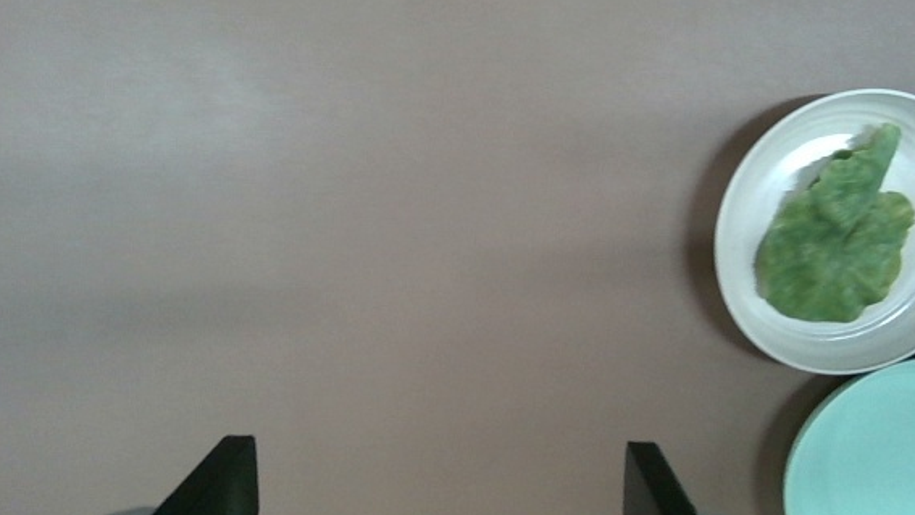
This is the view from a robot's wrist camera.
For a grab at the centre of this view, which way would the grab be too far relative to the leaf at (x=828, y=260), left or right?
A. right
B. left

B.

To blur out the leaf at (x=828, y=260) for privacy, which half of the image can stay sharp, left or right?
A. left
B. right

A.

